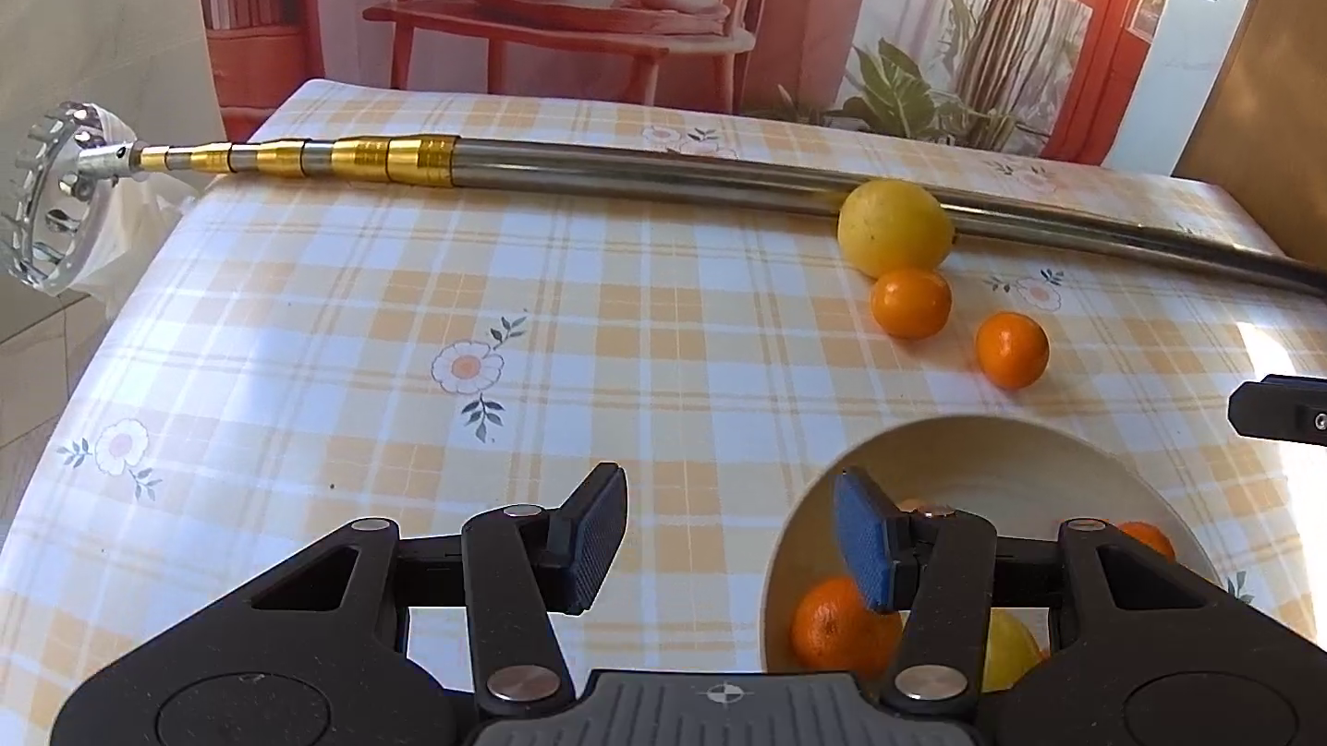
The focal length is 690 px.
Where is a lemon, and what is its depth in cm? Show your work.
Pixel: (890, 227)
Endpoints: (837, 234), (948, 217)
Span in the image = sqrt((948 - 837)^2 + (234 - 217)^2) = 112 px
Physical span ≈ 6.0 cm
Distance from the camera = focal length * physical span / span in the image = 690 * 6.0 / 112 = 37.0 cm
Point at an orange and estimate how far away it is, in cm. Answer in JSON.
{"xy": [1008, 339], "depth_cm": 30.8}
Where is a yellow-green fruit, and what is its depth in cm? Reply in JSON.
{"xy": [1014, 652], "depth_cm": 17.7}
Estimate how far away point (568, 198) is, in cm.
38.2
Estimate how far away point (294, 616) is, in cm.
6.1
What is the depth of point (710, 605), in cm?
21.9
